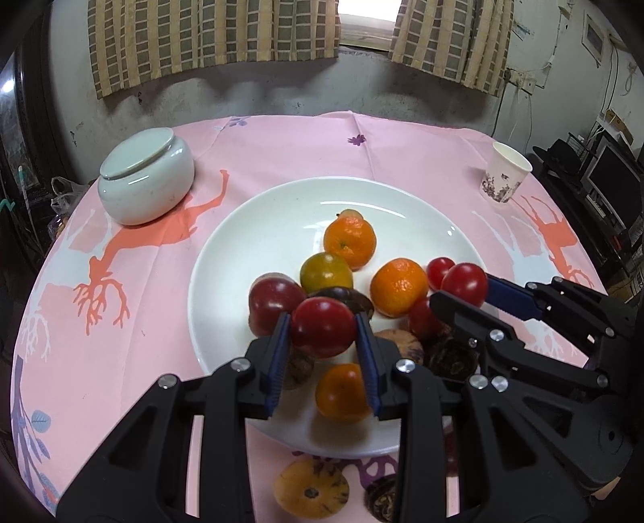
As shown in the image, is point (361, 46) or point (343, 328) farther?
point (361, 46)

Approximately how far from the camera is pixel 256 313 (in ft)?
0.424

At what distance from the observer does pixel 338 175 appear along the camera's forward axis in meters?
0.305

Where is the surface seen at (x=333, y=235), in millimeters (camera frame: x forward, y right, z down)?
(200, 9, -17)

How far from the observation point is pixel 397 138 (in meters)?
0.383

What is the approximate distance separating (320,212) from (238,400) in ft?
0.695

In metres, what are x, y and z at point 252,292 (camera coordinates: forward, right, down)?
(0.136, -0.039, 0.021)

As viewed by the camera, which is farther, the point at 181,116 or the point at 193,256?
the point at 181,116

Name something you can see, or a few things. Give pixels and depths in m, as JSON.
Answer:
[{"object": "white plate", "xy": [226, 257], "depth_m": 0.205}, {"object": "pink printed tablecloth", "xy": [133, 322], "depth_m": 0.171}]

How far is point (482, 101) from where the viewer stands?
28.54 inches

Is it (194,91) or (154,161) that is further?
(194,91)

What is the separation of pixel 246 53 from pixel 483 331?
81.3 cm

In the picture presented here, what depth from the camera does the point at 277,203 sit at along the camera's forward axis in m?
0.242

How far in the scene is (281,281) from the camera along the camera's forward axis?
0.453ft

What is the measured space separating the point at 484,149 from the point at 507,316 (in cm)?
40.1

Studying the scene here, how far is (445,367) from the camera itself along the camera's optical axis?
0.135 metres

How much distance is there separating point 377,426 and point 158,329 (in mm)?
189

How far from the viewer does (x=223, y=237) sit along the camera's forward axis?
20.8cm
